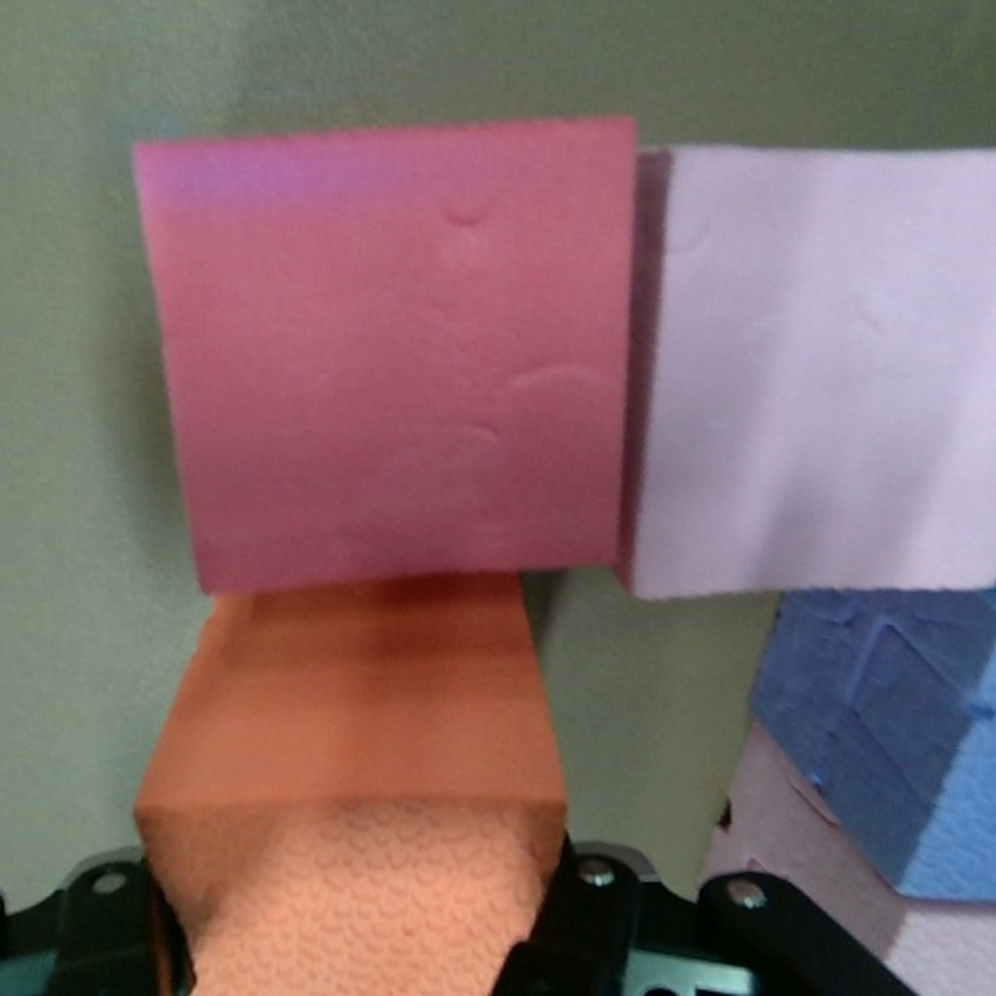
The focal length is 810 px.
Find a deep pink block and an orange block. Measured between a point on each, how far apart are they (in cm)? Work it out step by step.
Deep pink block: pixel (395, 306), depth ≈ 10.0 cm
Orange block: pixel (349, 808), depth ≈ 10.8 cm
Offset in the image plane ≈ 6.6 cm
Depth offset = 10.8 - 10.0 = 0.8 cm
Straight-line distance = √(offset in the image plane² + depth offset²) = √(6.6² + 0.8²) = 6.6 cm
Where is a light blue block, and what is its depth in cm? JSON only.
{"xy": [930, 706], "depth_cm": 14.0}
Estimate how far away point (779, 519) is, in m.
0.115
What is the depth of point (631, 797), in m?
0.211
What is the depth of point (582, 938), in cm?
9.5
